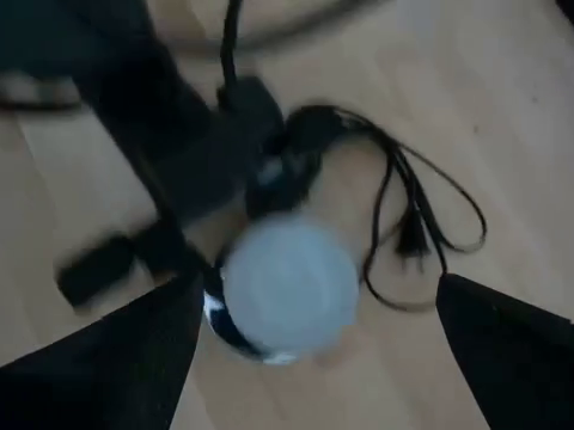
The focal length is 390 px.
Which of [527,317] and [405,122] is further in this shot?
[405,122]

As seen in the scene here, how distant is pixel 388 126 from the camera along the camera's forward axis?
34.7 centimetres

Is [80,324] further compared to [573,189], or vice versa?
[573,189]

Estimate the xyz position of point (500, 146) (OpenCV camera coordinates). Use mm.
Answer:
(194, -62, 353)

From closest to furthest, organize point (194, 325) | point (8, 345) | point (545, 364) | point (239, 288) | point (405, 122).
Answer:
point (545, 364) < point (194, 325) < point (239, 288) < point (8, 345) < point (405, 122)

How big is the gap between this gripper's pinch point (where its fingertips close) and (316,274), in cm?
4.9

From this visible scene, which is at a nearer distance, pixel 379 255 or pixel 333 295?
pixel 333 295

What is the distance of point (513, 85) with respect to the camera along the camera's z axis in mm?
369

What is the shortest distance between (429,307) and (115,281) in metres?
0.237

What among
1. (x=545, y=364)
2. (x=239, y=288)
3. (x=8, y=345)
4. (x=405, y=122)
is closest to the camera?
(x=545, y=364)

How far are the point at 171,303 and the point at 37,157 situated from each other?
0.967 ft

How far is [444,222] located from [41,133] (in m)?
0.343

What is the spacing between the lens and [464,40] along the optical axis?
0.376 m

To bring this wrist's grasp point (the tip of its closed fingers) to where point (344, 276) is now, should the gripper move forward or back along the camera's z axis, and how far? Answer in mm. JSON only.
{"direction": "forward", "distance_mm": 55}

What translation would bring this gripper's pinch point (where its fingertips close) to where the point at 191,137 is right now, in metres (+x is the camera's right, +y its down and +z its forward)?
(-0.051, -0.052, 0.058)

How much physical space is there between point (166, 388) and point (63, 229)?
0.870ft

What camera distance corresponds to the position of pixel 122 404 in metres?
0.063

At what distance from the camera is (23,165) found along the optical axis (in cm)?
30.7

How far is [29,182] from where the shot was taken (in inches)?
11.99

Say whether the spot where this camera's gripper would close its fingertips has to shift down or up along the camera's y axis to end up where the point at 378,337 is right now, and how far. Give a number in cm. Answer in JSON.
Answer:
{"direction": "down", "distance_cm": 7.7}

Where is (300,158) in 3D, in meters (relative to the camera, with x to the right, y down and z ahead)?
(0.009, -0.036, 0.245)

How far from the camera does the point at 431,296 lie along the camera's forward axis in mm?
316

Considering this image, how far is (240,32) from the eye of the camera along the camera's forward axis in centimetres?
35.5

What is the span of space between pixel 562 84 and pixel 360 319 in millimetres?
302

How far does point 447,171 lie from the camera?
1.124 feet

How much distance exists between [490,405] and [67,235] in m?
0.304

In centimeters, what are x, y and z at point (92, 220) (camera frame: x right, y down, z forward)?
(-15.2, 0.4, 30.2)
